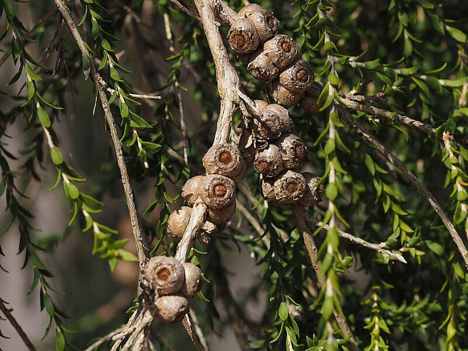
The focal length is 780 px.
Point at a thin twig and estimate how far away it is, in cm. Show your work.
Location: (176, 89)
Edge pixels: (166, 13), (187, 164)
Apparent size = sqrt((187 - 166)^2 + (164 - 13)^2) = 152 px
True size ≈ 3.1 cm
Depth = focal length * true size / apparent size = 780 * 3.1 / 152 = 15.9 cm
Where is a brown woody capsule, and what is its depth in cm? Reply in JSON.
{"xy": [224, 162], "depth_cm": 11.7}
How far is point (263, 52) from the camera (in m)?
0.127
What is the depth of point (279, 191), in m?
0.127
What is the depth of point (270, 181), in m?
0.128
